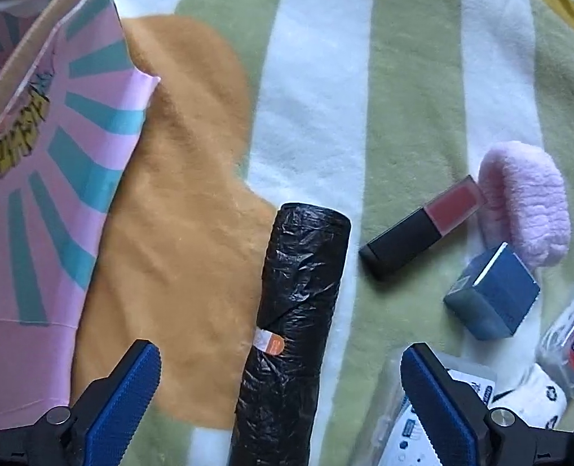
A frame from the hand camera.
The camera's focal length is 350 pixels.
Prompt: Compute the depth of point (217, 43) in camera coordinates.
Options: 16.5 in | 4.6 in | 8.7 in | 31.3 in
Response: 8.7 in

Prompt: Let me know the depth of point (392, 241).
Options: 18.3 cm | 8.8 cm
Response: 18.3 cm

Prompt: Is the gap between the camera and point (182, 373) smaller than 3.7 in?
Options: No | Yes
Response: No

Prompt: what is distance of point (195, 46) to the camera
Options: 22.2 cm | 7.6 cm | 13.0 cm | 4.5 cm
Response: 22.2 cm

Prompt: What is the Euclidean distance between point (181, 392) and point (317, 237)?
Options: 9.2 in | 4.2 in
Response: 4.2 in

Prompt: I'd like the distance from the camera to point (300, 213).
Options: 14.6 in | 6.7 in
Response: 6.7 in

